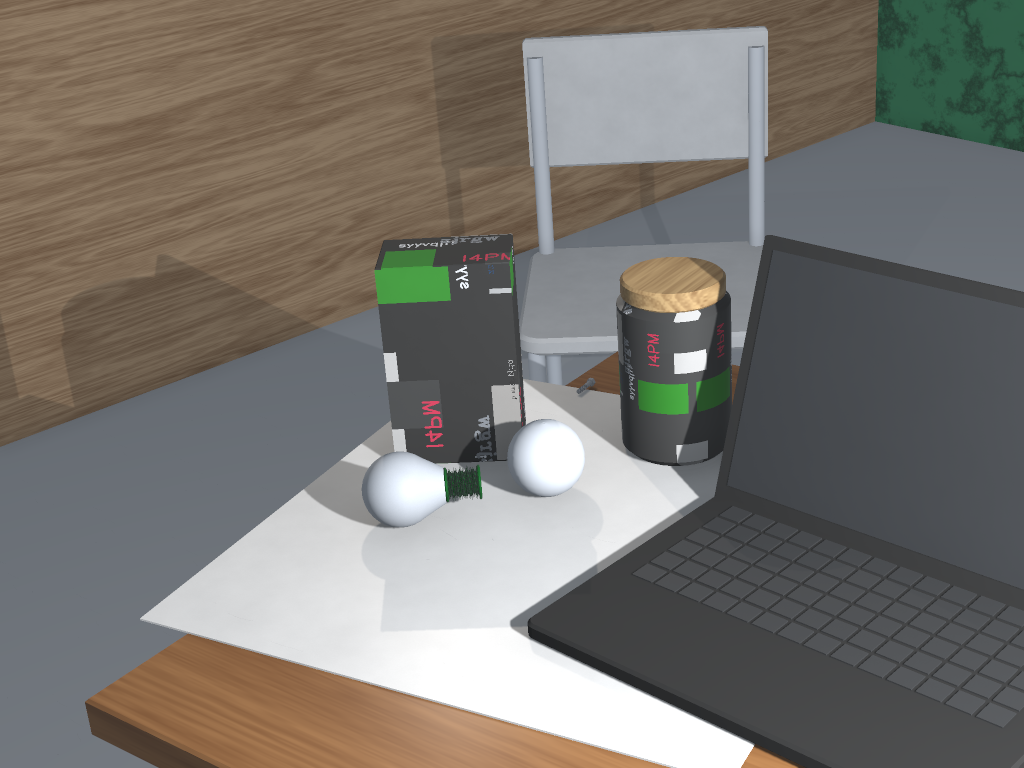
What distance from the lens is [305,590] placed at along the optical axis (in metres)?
1.10

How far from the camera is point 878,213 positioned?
4366 millimetres

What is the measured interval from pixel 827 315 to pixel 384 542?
0.34 metres

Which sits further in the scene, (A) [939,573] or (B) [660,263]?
(B) [660,263]

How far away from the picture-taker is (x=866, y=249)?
4.13 m

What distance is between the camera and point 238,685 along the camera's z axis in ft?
3.29

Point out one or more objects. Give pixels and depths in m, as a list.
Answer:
- jar (674,360): 1.176 m
- laptop (843,531): 1.085 m

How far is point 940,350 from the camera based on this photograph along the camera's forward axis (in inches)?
40.68

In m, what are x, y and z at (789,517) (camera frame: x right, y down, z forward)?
(0.190, 0.091, 1.113)

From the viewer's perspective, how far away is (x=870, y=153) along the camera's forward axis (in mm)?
4839

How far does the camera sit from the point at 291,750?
0.94m

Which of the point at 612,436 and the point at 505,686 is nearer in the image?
the point at 505,686

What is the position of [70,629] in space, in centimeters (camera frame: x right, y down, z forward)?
(-75.4, 41.9, 277.6)

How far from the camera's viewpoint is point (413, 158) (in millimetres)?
3951

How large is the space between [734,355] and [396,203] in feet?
3.05

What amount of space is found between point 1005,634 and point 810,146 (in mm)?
4108

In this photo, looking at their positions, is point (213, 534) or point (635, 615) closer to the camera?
point (635, 615)

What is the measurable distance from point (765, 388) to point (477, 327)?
8.63 inches
